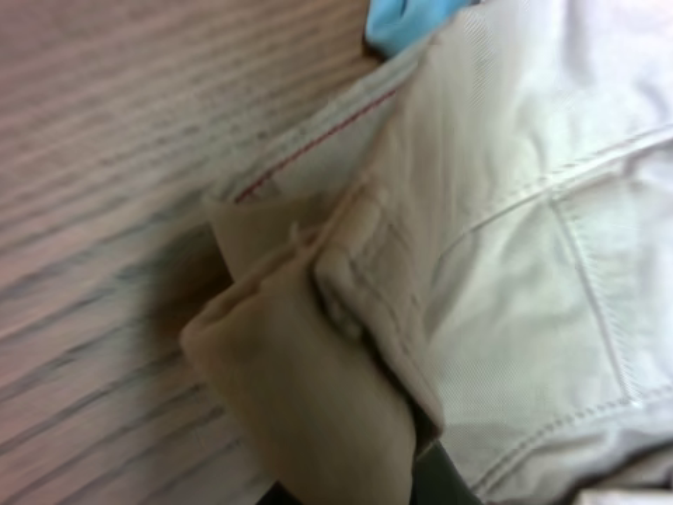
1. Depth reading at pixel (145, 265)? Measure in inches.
4.5 in
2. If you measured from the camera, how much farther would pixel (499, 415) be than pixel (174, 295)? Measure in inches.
0.9 in
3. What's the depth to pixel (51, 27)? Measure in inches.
4.2 in
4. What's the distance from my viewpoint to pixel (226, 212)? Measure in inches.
4.6 in
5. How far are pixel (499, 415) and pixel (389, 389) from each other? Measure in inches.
2.8 in
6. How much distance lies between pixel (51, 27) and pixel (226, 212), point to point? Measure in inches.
2.2 in
